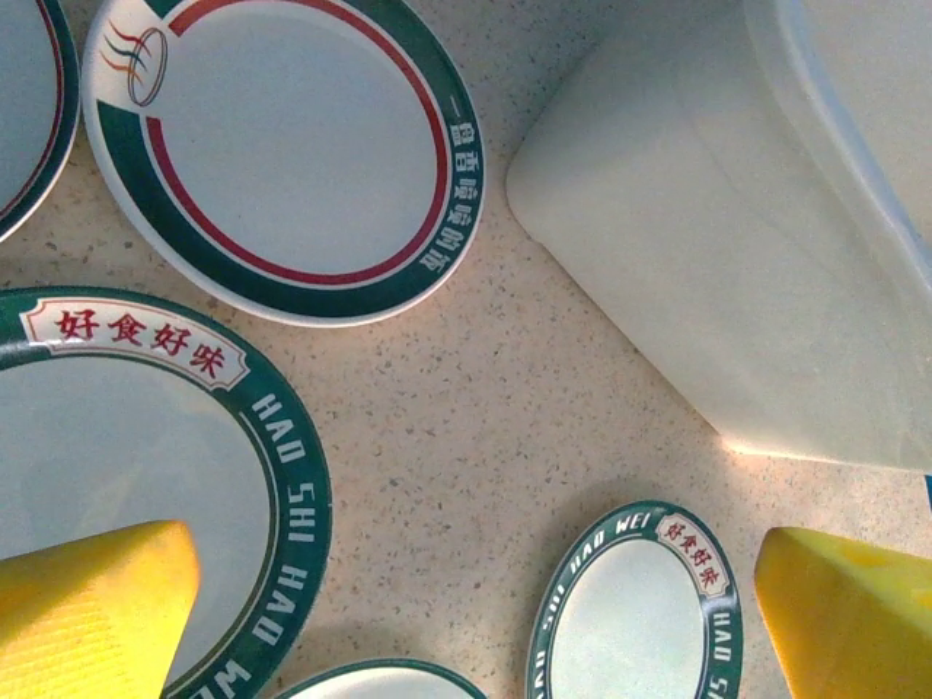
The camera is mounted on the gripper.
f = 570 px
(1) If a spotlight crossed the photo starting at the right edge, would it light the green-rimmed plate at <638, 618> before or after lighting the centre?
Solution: before
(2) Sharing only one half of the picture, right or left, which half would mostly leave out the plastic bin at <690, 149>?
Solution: left
